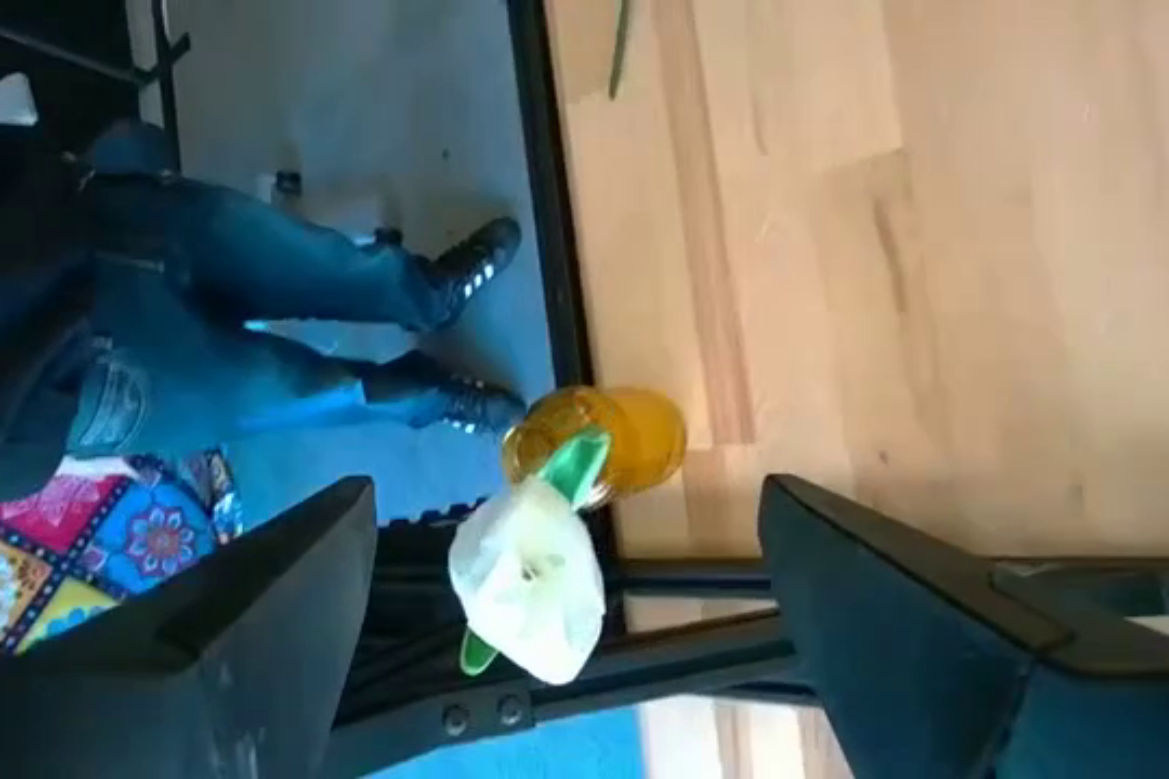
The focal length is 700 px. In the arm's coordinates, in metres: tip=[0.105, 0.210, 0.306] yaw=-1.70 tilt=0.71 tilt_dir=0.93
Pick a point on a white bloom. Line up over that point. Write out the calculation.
White bloom: at (529, 583)
Where the gripper would land: (892, 403)
Gap right in the picture: about -0.027 m
Gap up in the picture: about -0.025 m
Picture right, in the arm's axes = (cos(yaw), sin(yaw)) = (cos(-1.70), sin(-1.70)) = (-0.129, -0.992)
Picture up, in the arm's axes = (-sin(yaw), cos(yaw)) = (0.992, -0.129)
Move = gap right * picture right + gap up * picture up = -0.027 * (-0.129, -0.992) + (-0.025) * (0.992, -0.129) = (-0.021, 0.030) m
Target = tip + move = (0.105, 0.210) + (-0.021, 0.030) = (0.084, 0.240) m
Distance to move = sqrt((-0.021)^2 + 0.030^2) = 0.037 m
Lined up to begin with (within 0.02 m)? 0.037 >= 0.02, so no
